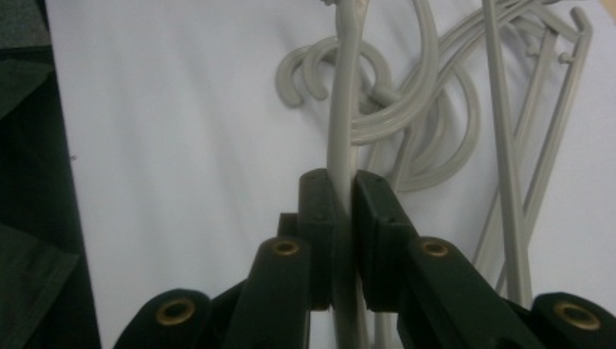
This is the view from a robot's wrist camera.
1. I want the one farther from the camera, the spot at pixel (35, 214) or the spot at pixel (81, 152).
spot at pixel (35, 214)
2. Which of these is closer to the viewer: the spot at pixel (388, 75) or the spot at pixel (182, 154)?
spot at pixel (182, 154)
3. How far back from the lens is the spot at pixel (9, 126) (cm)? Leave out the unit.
26.1
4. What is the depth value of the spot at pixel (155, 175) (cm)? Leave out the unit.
20.9
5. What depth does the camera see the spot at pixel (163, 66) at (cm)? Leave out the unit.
23.5
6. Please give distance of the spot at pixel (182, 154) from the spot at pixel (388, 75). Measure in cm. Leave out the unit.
16.6
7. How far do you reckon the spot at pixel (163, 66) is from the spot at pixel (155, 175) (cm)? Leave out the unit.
8.4
